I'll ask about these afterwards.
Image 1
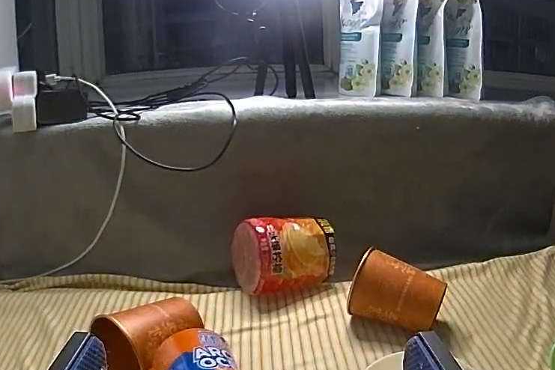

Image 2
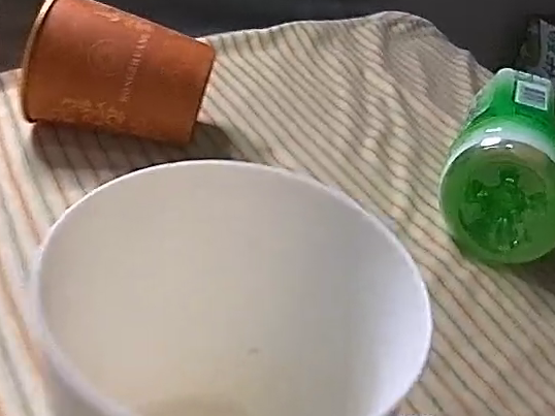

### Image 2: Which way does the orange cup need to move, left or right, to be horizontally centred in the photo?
Right.

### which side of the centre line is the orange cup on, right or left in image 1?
Right.

